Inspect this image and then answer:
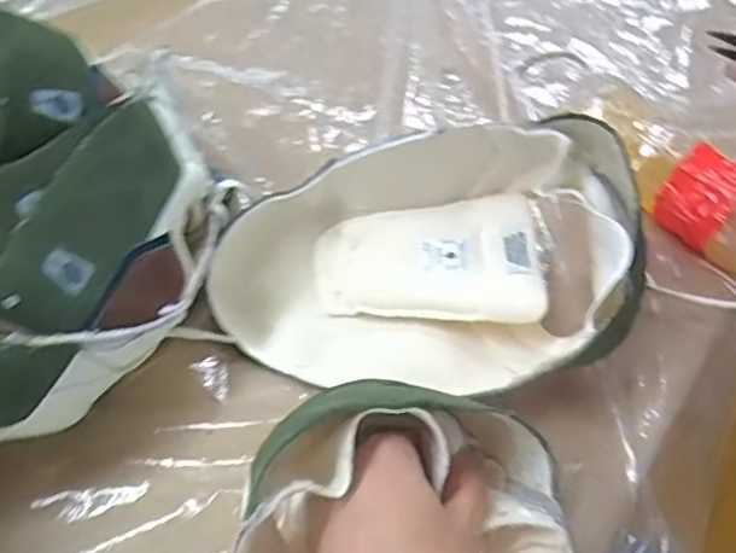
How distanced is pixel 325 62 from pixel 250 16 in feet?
0.337

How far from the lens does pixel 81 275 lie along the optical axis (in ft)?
1.157

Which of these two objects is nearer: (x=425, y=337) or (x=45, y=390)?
(x=45, y=390)

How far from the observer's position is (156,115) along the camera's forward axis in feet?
1.226

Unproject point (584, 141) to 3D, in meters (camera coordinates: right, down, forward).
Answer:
(0.124, -0.077, 0.410)

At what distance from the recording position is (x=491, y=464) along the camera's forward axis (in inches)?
14.20

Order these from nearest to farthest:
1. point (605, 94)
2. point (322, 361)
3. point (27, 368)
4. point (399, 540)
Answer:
1. point (399, 540)
2. point (27, 368)
3. point (322, 361)
4. point (605, 94)

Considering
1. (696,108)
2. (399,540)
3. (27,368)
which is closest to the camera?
(399,540)

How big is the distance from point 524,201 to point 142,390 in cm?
25.6

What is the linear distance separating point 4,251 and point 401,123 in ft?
0.970

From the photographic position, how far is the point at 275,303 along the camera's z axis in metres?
0.435

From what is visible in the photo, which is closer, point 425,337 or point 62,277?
point 62,277

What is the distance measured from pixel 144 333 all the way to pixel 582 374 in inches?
9.40

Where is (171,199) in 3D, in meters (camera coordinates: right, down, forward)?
(-0.099, -0.039, 0.361)

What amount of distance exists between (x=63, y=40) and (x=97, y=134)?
86 millimetres

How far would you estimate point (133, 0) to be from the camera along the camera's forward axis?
2.305 feet

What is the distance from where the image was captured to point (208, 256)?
16.25 inches

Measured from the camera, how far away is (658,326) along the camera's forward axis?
427 millimetres

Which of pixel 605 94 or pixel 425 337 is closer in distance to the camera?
pixel 425 337

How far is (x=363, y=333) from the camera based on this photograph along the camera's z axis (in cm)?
41.9

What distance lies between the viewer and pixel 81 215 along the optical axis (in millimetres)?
346

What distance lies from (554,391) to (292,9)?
1.443 ft

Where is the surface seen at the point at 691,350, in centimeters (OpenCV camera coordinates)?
(19.0, 4.4, 42.1)
